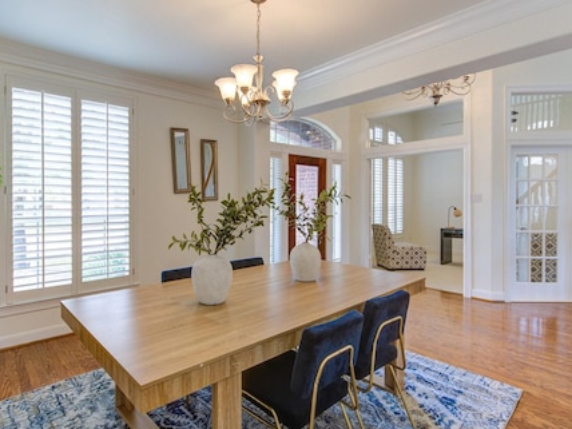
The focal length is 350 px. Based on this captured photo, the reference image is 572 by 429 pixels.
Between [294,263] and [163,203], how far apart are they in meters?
2.14

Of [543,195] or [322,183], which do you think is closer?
[543,195]

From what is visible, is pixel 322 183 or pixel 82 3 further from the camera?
pixel 322 183

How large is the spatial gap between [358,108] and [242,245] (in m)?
3.23

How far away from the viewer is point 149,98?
12.2 feet

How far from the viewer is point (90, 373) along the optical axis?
8.56ft

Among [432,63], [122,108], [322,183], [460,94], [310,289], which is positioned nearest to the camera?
[310,289]

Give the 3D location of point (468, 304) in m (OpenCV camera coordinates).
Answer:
(2.23, 1.09, 4.52)

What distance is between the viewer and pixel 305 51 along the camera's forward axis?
310 centimetres

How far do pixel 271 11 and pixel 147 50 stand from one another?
127cm

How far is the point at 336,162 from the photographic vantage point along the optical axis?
19.4 ft

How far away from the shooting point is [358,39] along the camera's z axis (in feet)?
9.48

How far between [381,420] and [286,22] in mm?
2762

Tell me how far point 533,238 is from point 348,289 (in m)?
3.69

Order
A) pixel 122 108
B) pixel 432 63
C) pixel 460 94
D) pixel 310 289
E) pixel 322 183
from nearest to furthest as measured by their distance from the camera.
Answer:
1. pixel 310 289
2. pixel 432 63
3. pixel 122 108
4. pixel 460 94
5. pixel 322 183

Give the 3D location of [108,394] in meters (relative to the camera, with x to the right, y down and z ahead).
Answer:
(-1.20, 1.21, 2.33)

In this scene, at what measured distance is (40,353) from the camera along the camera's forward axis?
2.92 m

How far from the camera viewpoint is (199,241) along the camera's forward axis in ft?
6.01

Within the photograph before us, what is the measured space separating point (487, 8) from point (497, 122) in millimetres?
2454

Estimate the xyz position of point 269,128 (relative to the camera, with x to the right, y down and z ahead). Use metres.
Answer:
(-0.23, -1.11, 4.41)

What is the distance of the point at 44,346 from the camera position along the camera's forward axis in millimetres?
3044

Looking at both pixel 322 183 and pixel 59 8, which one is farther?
pixel 322 183

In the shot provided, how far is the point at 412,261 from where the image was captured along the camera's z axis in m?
6.66
